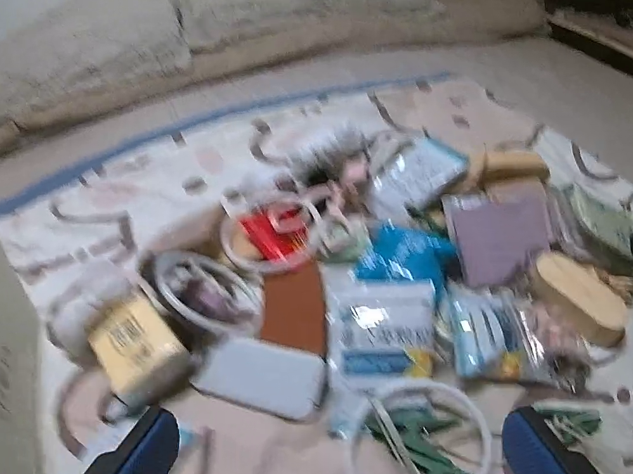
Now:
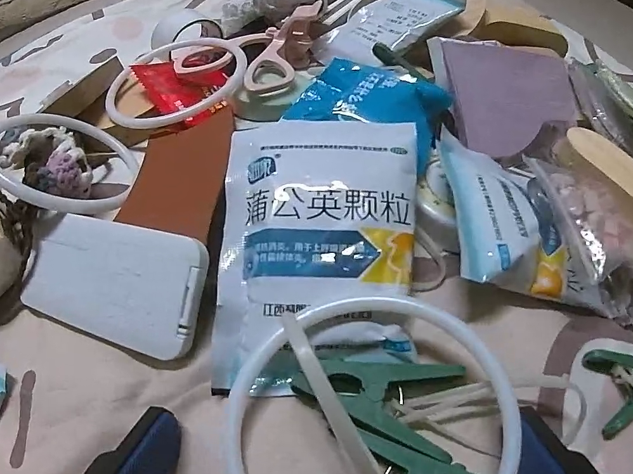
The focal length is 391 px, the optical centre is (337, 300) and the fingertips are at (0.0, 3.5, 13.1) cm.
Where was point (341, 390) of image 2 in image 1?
[399, 431]
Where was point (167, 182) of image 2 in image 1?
[287, 315]
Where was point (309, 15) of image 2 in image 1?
[361, 177]
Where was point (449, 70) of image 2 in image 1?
[456, 227]
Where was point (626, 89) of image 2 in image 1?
[589, 210]
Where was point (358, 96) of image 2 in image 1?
[398, 258]
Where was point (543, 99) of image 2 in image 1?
[521, 238]
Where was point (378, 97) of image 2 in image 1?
[411, 260]
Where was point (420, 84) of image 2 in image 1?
[437, 245]
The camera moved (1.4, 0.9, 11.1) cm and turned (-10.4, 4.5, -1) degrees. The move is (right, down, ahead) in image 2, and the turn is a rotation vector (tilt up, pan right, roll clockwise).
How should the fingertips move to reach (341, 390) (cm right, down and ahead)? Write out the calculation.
Same point in image 1: (399, 431)
Lens distortion: too large to triangulate
Estimated depth ≈ 10.7 cm
Right of the camera = (x − centre x) × depth ÷ focal length = (341 − 337) × 10.7 ÷ 391 = 0.1 cm
Down from the camera = (y − centre y) × depth ÷ focal length = (390 − 300) × 10.7 ÷ 391 = 2.5 cm
From the fingertips = (right, down, depth) − fingertips = (0.1, 2.5, 10.7) − (0.0, 3.5, 13.1) = (0.1, -1.0, -2.4) cm
Between the fingers? maybe
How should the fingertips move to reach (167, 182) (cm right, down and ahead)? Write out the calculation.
Same point in image 1: (287, 315)
Lens distortion: too large to triangulate
Estimated depth ≈ 14.0 cm
Right of the camera ≈ -6.8 cm
Down from the camera ≈ -4.7 cm
From the fingertips = (right, down, depth) − fingertips = (-6.8, -4.7, 14.0) − (0.0, 3.5, 13.1) = (-6.8, -8.2, 0.9) cm
Between the fingers? no
